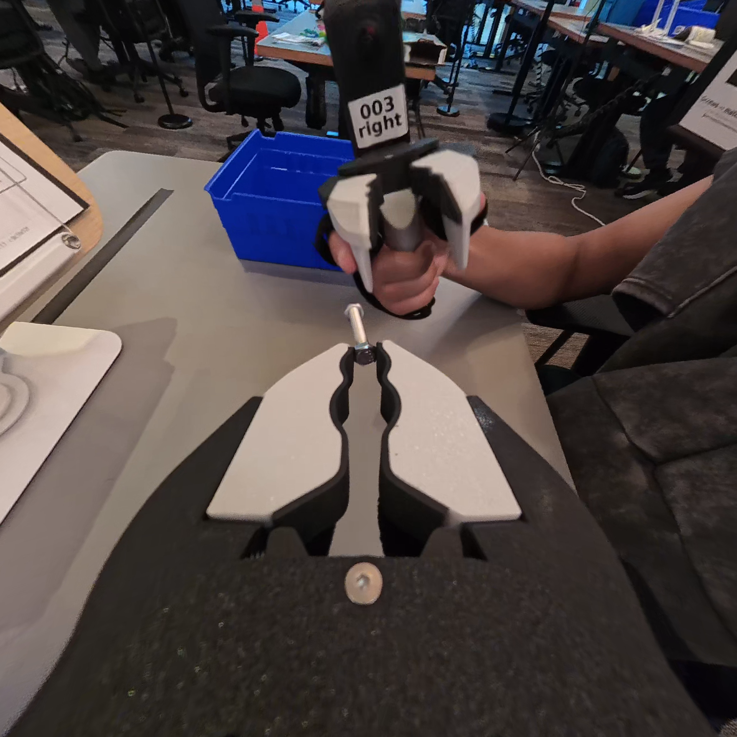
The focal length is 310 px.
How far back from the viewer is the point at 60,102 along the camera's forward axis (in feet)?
7.240

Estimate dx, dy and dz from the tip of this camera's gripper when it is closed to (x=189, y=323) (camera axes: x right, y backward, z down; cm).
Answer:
(-21.7, -23.5, -4.6)

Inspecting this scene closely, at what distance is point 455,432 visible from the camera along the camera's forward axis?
3.23 inches

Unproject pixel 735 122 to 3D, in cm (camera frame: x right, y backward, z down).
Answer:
(62.5, -52.6, -41.8)

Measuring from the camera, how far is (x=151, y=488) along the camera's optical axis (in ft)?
0.870

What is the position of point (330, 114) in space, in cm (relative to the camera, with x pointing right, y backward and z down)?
(-35.3, -285.5, -234.1)

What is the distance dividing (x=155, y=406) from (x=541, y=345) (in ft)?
4.964

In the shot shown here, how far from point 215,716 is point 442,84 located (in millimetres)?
4830

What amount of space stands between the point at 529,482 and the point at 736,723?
120.8 cm

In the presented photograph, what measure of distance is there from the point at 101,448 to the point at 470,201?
353 mm

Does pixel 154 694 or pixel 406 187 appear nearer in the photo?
pixel 154 694

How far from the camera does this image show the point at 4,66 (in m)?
1.801

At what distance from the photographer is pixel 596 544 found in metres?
0.058

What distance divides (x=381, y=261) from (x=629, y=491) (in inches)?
12.02

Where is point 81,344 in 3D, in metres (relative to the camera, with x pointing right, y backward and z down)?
(-0.316, -0.340, -0.027)

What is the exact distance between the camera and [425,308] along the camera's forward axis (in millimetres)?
287

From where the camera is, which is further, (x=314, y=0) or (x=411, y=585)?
(x=314, y=0)

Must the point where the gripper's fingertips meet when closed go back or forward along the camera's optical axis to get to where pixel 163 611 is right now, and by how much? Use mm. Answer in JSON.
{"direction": "back", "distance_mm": 97}

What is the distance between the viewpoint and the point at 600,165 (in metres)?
2.429

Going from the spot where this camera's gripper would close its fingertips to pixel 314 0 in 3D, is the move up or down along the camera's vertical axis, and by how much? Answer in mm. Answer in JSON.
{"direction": "up", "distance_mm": 2188}

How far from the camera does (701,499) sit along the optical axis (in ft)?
0.788

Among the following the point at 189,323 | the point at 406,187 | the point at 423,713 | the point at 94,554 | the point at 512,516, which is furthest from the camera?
the point at 189,323

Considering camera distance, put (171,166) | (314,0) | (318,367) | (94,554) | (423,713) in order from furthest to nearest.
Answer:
(314,0)
(171,166)
(94,554)
(318,367)
(423,713)

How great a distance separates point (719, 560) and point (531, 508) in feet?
0.933

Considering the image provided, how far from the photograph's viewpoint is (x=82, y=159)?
6.604ft

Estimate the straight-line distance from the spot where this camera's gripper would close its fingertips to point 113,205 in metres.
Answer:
0.613

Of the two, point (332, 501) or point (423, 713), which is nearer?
point (423, 713)
